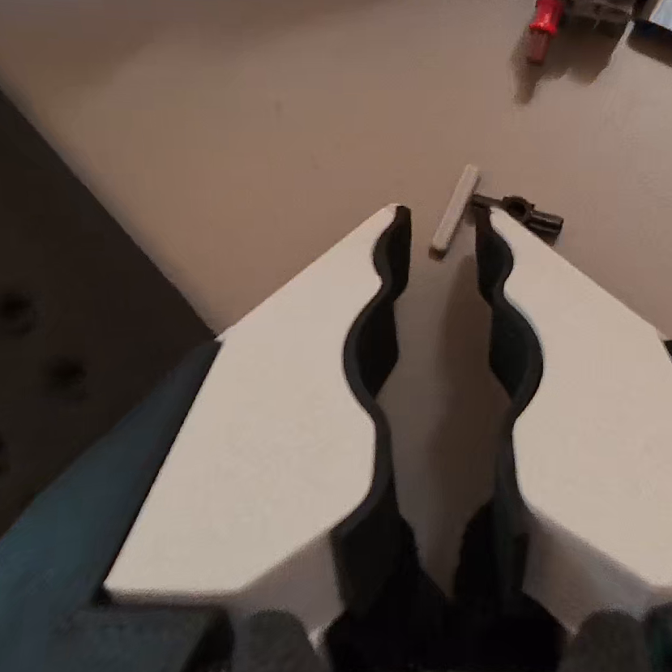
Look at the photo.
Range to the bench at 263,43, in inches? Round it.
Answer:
7 inches
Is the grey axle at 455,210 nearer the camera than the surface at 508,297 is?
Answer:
no
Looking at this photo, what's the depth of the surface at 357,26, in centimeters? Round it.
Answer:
17 centimeters
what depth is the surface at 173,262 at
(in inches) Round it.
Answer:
7 inches
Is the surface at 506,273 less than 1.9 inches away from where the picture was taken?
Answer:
no
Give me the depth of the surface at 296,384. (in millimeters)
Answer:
91 millimeters
